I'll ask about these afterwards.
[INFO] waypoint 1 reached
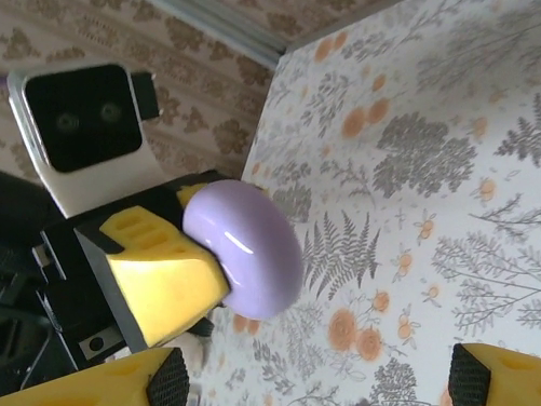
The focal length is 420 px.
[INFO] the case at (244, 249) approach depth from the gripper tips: 38 millimetres
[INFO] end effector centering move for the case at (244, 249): 21 millimetres left, then 7 millimetres up
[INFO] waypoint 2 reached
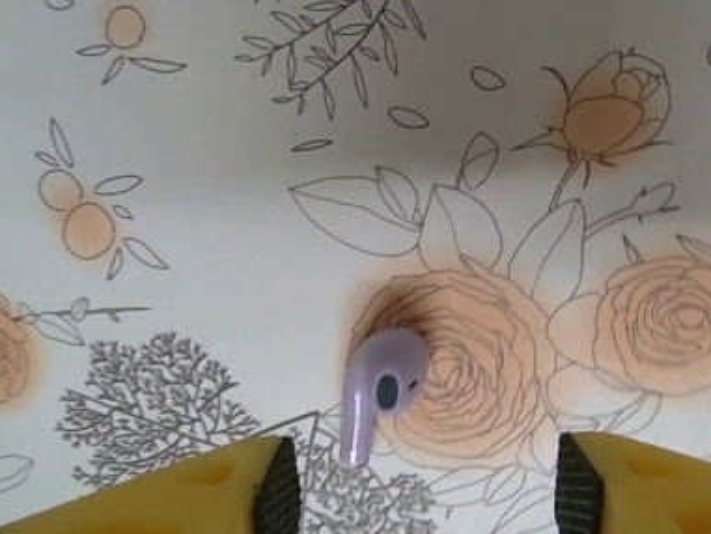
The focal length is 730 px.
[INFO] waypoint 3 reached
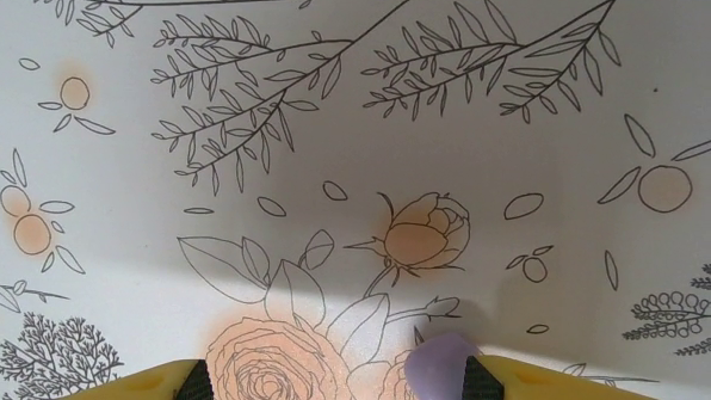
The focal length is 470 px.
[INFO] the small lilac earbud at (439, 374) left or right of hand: Right
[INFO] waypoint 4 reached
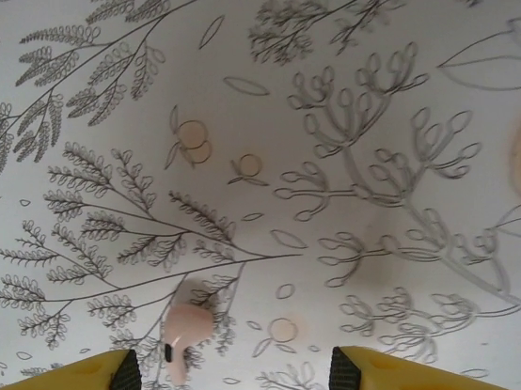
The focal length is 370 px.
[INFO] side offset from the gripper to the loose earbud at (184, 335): 16 millimetres left
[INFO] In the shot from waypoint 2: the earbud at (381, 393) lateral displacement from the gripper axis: 8 millimetres left
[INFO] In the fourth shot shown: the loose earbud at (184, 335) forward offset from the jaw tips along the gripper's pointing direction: 22 millimetres
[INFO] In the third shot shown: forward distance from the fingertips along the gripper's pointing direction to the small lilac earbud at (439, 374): 7 millimetres
